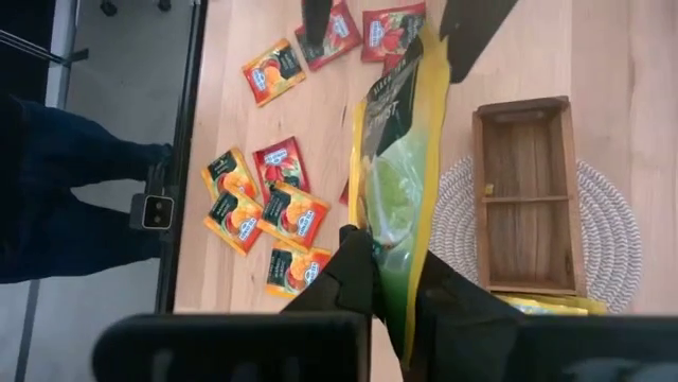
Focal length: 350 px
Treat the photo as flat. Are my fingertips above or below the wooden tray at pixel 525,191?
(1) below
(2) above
(1) below
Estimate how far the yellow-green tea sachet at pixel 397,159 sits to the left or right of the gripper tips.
Right: 0.5 cm.
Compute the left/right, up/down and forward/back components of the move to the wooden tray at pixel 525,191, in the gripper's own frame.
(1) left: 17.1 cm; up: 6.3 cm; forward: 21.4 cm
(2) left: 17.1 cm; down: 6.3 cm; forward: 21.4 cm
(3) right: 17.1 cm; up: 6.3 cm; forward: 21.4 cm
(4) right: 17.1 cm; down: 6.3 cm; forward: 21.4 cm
(4) right: 17.1 cm; down: 6.3 cm; forward: 21.4 cm
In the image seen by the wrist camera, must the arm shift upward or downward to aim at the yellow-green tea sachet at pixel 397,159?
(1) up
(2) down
(1) up
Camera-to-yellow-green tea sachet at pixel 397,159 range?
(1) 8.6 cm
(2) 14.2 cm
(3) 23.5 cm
(1) 8.6 cm
